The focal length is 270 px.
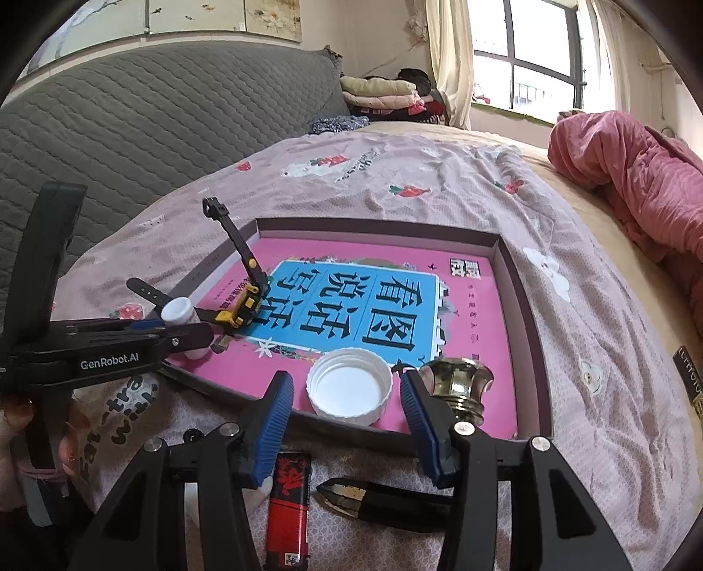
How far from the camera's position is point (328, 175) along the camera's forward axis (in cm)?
51.6

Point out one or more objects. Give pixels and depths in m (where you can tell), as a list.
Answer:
- white cap (349, 404): 0.146 m
- grey padded headboard (132, 131)
- brass knob (459, 386): 0.120 m
- tray (524, 308): 0.175 m
- pink quilt (637, 175)
- red lighter (288, 505): 0.116 m

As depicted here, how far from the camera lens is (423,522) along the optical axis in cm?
9.8

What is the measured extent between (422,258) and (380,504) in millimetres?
233

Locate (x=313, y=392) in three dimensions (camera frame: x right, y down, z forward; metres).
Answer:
(-0.021, 0.049, 0.150)

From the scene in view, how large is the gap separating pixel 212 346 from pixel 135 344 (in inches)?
4.09

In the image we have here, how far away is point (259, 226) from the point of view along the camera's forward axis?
33.2cm

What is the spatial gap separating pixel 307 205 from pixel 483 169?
0.433 m

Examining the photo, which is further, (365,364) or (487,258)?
(487,258)

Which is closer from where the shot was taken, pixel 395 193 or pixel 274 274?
pixel 274 274

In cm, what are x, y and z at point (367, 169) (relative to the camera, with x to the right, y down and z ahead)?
(4.0, -29.1, 51.7)

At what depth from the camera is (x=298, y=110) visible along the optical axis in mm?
1031

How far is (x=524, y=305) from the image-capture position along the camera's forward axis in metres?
0.175

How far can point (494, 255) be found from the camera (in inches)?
10.23

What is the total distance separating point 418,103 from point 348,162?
1.374 m

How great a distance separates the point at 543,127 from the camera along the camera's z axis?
1681mm

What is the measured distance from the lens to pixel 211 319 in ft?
0.678

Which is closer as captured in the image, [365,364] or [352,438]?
[352,438]
